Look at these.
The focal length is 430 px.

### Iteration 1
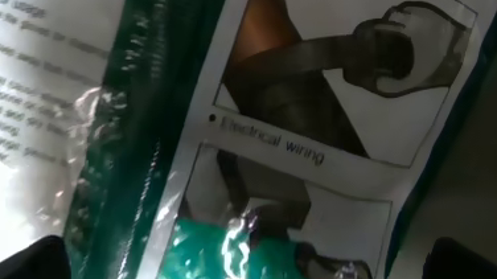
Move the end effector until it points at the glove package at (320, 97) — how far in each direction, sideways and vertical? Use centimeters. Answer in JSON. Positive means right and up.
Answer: {"right_cm": 1.7, "up_cm": 3.4}

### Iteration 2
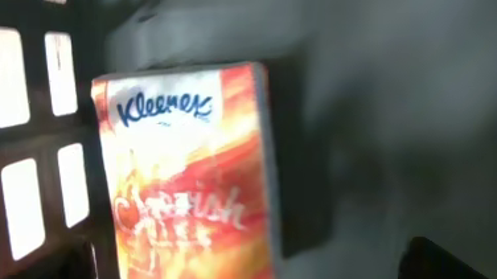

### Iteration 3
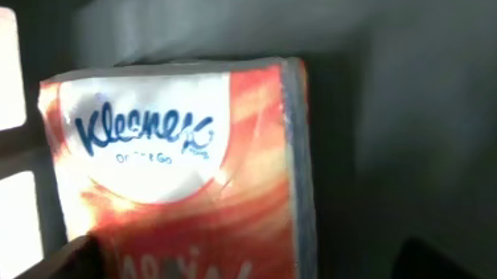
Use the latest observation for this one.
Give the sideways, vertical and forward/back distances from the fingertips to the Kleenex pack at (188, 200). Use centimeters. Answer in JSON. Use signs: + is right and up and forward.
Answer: {"right_cm": -0.9, "up_cm": 2.4, "forward_cm": -0.9}
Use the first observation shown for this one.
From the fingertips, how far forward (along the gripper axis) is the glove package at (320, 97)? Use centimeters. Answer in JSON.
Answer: {"value_cm": 1.3}
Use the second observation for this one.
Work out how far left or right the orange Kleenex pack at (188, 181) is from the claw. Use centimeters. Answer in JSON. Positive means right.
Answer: {"right_cm": -1.5}
